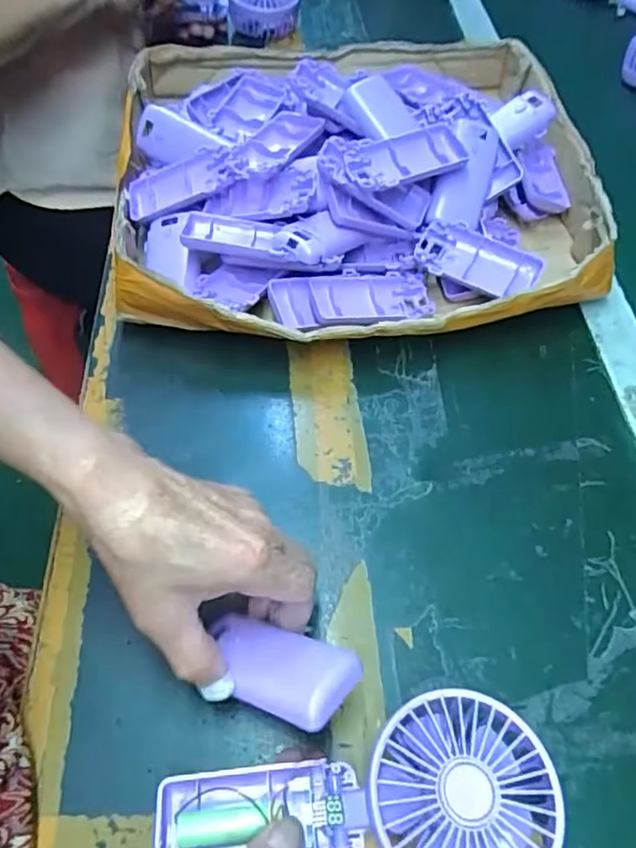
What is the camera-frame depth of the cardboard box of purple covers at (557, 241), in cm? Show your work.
Opposite edges: (111, 238), (617, 225)
Real size across the view ~ 45.0 cm
Size in pixels = sqrt((617 - 111)**2 + (238 - 225)**2) = 506 px
Focal length ~ 600 px
Distance from the camera = focal length * real size / size in pixels = 600 * 45.0 / 506 = 53.4 cm
